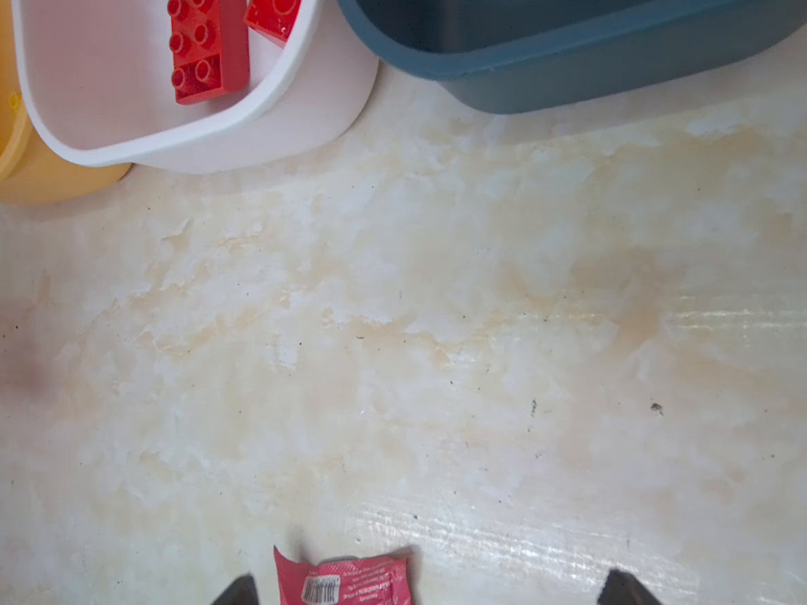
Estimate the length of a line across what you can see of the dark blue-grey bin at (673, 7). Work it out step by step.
Physical size ≈ 12.7 cm
Edges: (355, 30), (795, 30)
Size in pixels = 795 - 355 = 440 px
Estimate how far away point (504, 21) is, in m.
0.183
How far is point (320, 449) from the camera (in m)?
0.234
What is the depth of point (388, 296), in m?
0.215
